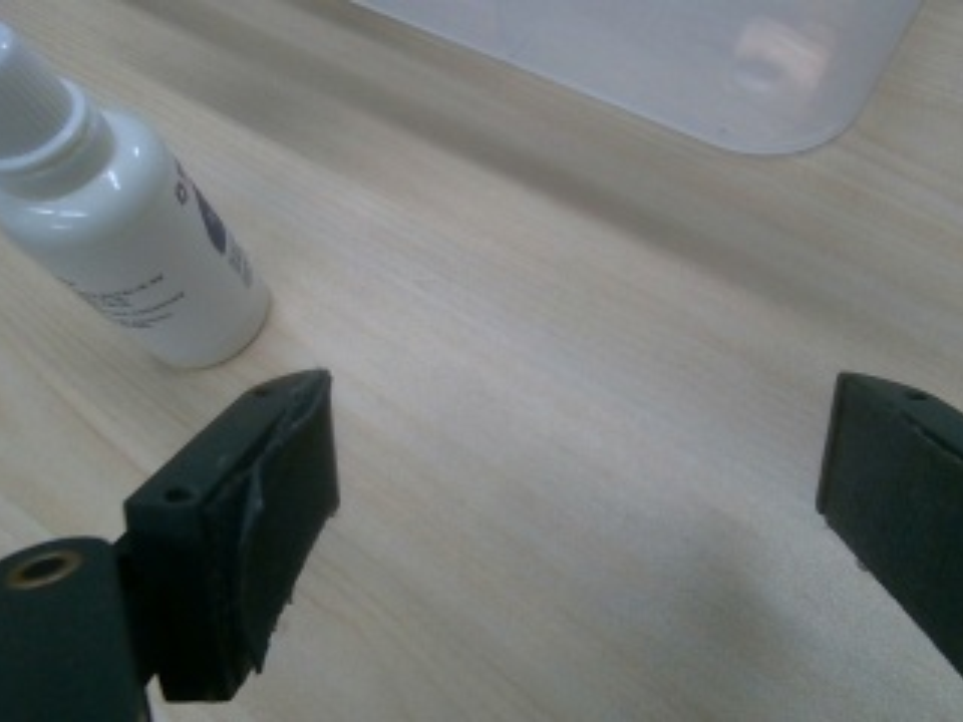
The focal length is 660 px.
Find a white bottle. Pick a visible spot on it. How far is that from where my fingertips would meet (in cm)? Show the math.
Where the fingertips would meet: pixel (568, 399), depth ~ 11.2 cm
White bottle: pixel (103, 212), depth ~ 10.6 cm
Ahead = object depth - fingertip depth = 10.6 - 11.2 = -0.6 cm
Right of the fingertips ~ -7.6 cm
Down from the fingertips ~ -3.1 cm
Straight-line distance = sqrt(ahead**2 + right**2 + down**2) = sqrt((-0.6)**2 + (-7.6)**2 + (-3.1)**2) = 8.2 cm
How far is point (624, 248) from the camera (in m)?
0.158
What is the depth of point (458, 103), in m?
0.184
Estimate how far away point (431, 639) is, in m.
0.123
